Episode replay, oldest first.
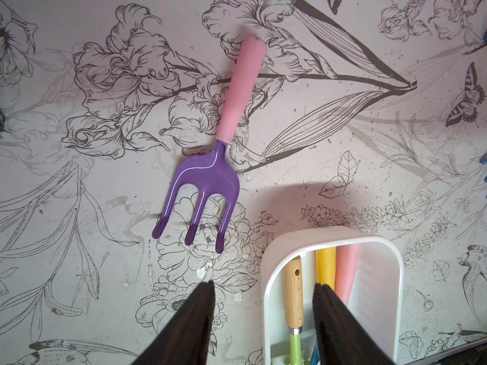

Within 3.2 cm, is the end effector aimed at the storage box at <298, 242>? No.
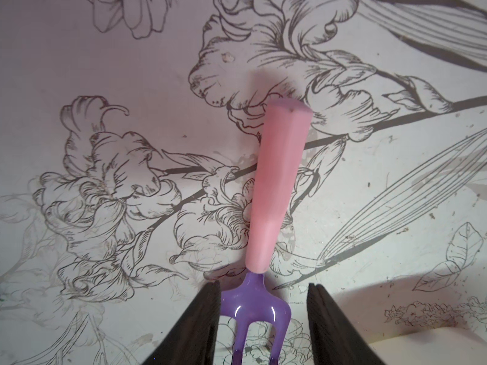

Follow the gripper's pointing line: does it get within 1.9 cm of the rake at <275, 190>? No.
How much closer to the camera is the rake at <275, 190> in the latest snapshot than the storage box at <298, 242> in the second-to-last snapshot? 10.0 cm.
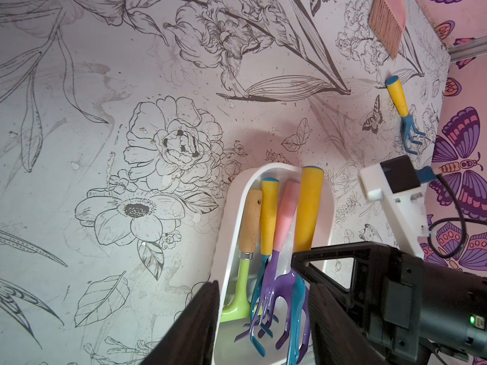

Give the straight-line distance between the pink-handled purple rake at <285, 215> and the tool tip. 20.2 cm.
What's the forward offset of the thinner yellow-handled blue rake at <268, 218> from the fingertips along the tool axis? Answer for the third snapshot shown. 16.8 cm.
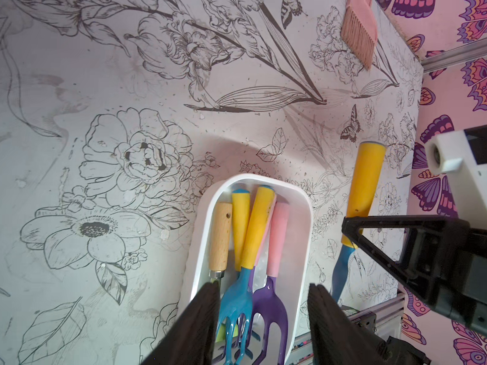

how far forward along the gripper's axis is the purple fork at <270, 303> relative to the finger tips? 12.3 cm.
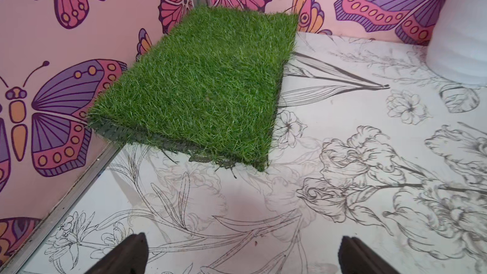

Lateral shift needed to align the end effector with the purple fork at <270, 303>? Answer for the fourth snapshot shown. Right by 0.8 cm.
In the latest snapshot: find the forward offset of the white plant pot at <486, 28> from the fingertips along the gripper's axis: 21.2 cm.
